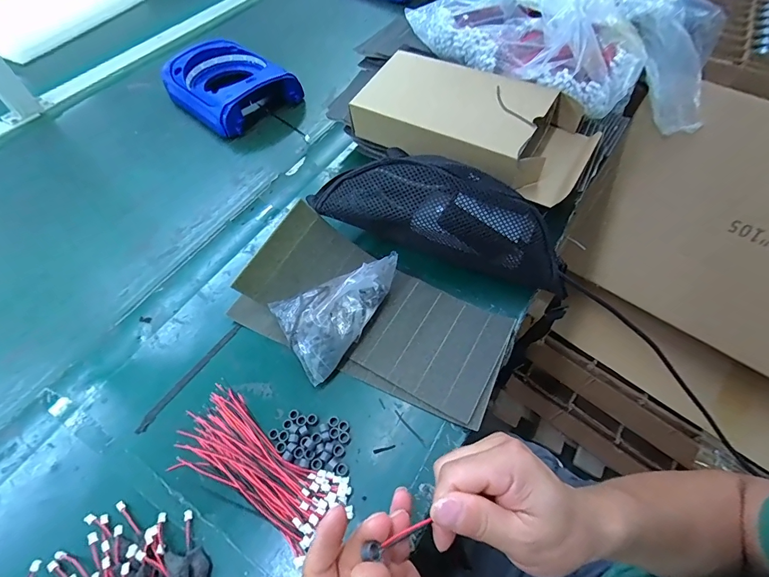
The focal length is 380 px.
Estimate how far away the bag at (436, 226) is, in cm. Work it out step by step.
Edges: (307, 198), (564, 292)
True size ≈ 31.6 cm
Size in pixels = √((564 − 307)² + (292 − 198)²) = 274 px
Depth = focal length × true size / size in pixels = 380 × 31.6 / 274 = 43.8 cm
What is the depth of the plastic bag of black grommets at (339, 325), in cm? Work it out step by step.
Edges: (269, 309), (398, 255)
True size ≈ 14.9 cm
Size in pixels = √((398 − 269)² + (309 − 255)²) = 140 px
Depth = focal length × true size / size in pixels = 380 × 14.9 / 140 = 40.4 cm
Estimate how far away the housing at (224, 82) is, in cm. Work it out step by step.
Edges: (161, 71), (303, 99)
True size ≈ 26.0 cm
Size in pixels = √((303 − 161)² + (99 − 71)²) = 145 px
Depth = focal length × true size / size in pixels = 380 × 26.0 / 145 = 68.1 cm
